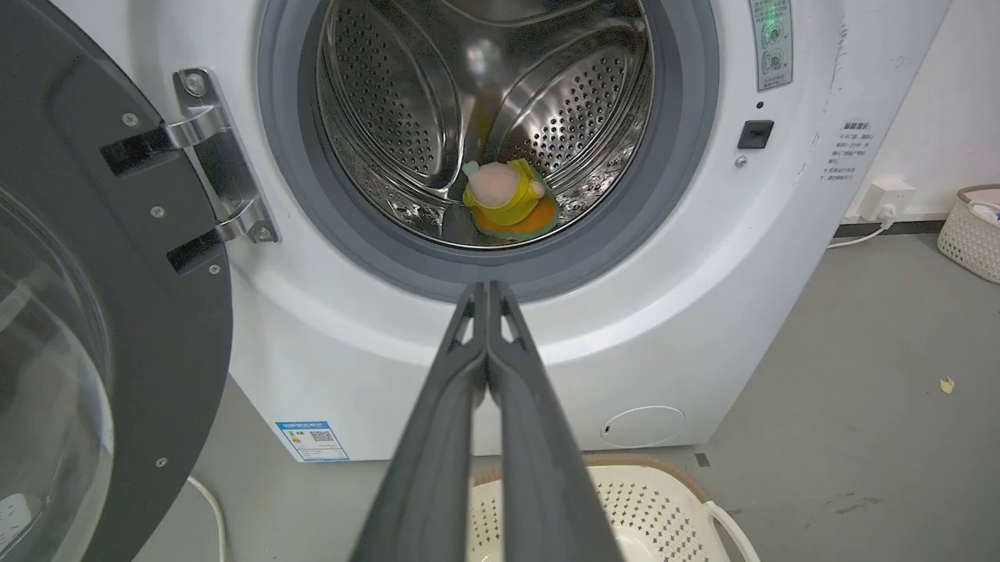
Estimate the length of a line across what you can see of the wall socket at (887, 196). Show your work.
Real size ≈ 10.6 cm
Endpoints: (874, 221), (896, 180)
Apparent size = √((896 − 874)² + (221 − 180)²) = 47 px
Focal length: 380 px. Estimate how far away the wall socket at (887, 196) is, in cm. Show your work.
Distance from the camera = focal length × real size / apparent size = 380 × 10.6 / 47 = 85.7 cm
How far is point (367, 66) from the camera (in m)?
0.588
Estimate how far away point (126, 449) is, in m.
0.257
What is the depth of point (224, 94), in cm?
26.9
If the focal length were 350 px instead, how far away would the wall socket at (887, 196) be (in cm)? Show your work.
Distance from the camera = focal length × real size / apparent size = 350 × 10.6 / 47 = 78.9 cm
